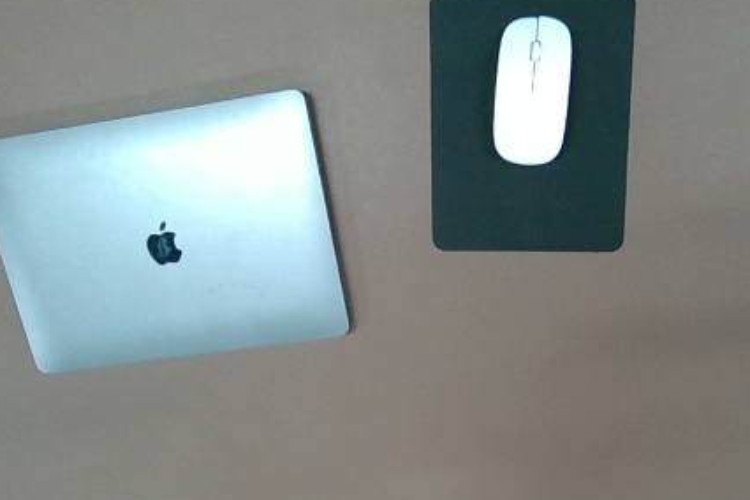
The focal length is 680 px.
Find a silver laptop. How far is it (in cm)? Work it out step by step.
Pixel: (168, 233)
Endpoints: (139, 117), (179, 356)
Size in the image = √((179 − 139)² + (356 − 117)²) = 242 px
Real size ≈ 21.1 cm
Distance = focal length × real size ÷ size in the image = 680 × 21.1 ÷ 242 = 59.3 cm
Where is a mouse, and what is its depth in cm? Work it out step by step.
Pixel: (536, 44)
Endpoints: (526, 165), (538, 16)
Size in the image = √((538 − 526)² + (165 − 16)²) = 149 px
Real size ≈ 11.4 cm
Distance = focal length × real size ÷ size in the image = 680 × 11.4 ÷ 149 = 52.0 cm
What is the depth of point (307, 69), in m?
0.564
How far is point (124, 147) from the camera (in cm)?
57.9
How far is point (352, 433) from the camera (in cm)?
64.4
